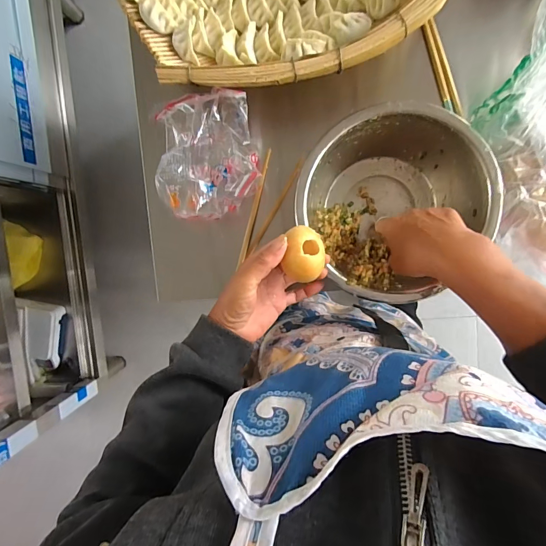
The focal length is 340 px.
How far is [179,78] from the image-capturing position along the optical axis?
0.431m

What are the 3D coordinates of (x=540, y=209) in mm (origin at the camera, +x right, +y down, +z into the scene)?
(282, -67, 368)

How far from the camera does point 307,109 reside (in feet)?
1.989

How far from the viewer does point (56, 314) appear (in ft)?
3.853

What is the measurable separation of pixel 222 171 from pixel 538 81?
1.210 ft

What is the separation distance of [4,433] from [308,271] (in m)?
1.064

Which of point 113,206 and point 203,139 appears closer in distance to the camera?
point 203,139

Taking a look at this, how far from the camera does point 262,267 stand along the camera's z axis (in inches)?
14.04

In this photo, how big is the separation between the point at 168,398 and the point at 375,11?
0.532 metres

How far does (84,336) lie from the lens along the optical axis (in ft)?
4.053

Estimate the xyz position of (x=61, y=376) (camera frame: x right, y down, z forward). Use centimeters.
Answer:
(-81.2, 39.7, 129.9)

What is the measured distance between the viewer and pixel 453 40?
58.7 cm

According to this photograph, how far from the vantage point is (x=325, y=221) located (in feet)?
1.648

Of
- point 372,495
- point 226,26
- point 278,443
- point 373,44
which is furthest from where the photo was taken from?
point 226,26

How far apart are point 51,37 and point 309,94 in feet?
3.308

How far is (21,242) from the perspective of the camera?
1.096m

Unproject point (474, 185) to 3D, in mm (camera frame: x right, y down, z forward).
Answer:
(244, -106, 422)

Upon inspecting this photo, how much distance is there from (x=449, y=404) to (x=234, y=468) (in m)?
0.106

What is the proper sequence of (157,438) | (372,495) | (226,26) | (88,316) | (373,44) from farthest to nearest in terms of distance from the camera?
1. (88,316)
2. (226,26)
3. (373,44)
4. (157,438)
5. (372,495)

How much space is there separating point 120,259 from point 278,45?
3.569ft

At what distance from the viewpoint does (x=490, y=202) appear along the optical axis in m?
0.405

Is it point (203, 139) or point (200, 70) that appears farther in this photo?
point (203, 139)

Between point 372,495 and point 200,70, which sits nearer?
point 372,495
